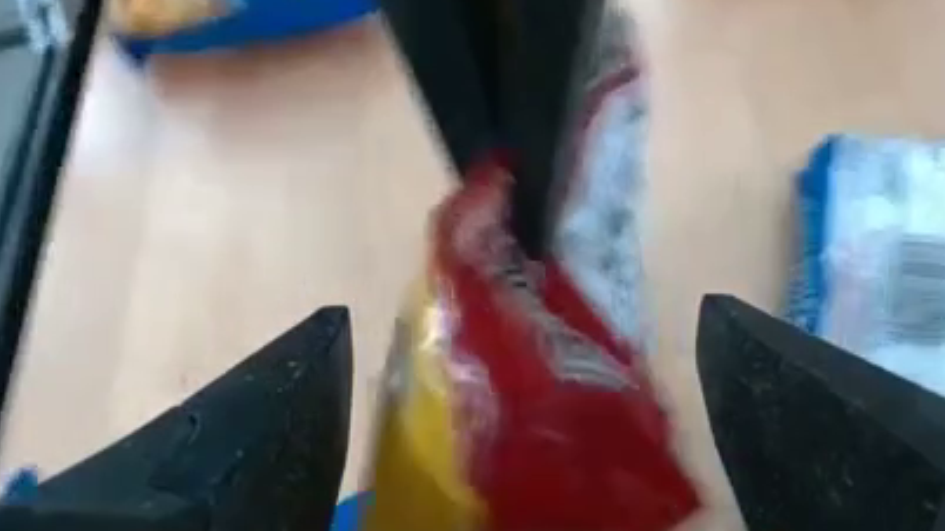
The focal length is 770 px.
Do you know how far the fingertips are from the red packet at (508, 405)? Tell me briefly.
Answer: Measured at the fingertips, my distance to the red packet at (508, 405) is 0.8 in.
